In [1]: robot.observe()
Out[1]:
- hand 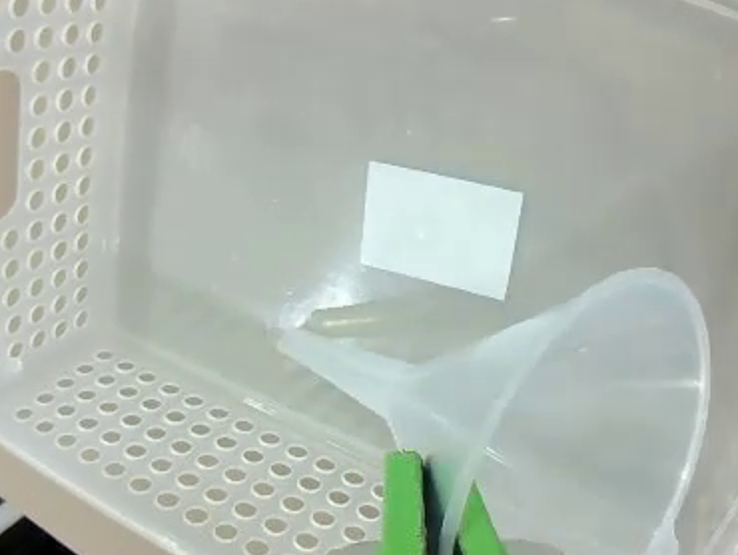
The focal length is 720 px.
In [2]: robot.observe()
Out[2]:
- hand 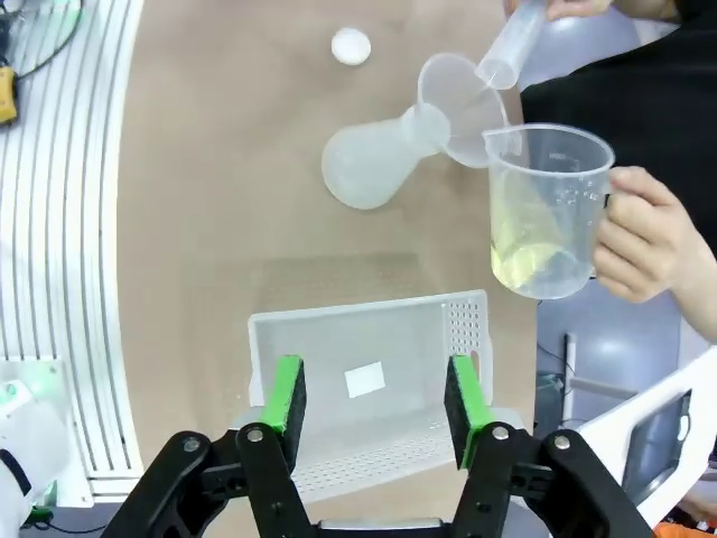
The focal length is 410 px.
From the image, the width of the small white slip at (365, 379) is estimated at 0.05 metres.
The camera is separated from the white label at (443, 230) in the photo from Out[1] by 0.23 metres.
